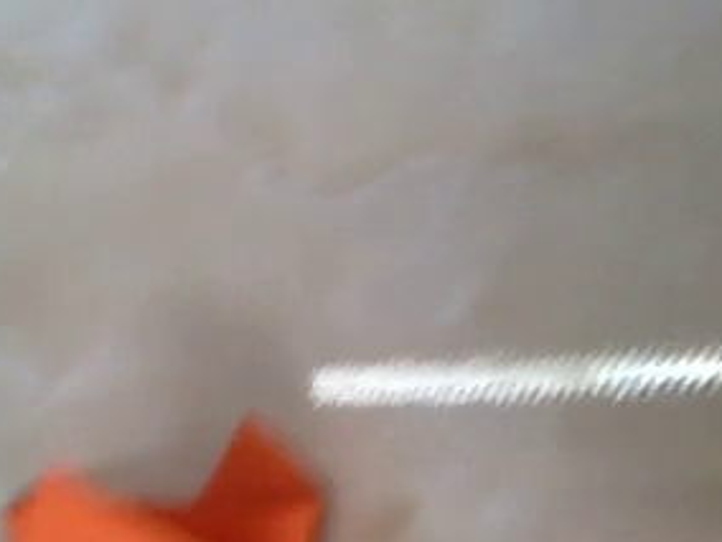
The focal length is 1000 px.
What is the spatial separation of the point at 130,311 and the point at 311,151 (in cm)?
4.3

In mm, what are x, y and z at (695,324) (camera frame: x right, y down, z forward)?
(38, 6, 113)

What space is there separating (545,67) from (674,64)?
0.051 ft

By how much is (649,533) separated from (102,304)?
0.311 feet

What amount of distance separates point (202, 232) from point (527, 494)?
0.063m

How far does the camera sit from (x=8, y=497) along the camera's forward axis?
0.182 metres

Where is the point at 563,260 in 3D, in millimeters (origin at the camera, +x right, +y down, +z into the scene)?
(25, -1, 121)

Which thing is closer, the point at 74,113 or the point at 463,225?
the point at 463,225

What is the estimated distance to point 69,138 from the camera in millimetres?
168

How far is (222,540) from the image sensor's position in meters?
0.145

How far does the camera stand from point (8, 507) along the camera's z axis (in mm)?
182

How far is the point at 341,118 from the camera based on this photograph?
0.454 feet

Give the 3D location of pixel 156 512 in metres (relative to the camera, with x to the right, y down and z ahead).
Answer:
(-0.033, 0.039, 0.161)

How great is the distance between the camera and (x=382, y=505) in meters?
0.137

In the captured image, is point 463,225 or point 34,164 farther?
point 34,164

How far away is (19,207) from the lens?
17.6cm

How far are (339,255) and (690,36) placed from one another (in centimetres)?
5.3

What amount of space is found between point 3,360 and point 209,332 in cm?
4.9

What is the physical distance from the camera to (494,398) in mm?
127

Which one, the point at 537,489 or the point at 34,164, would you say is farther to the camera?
the point at 34,164

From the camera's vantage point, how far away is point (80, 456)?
0.559ft
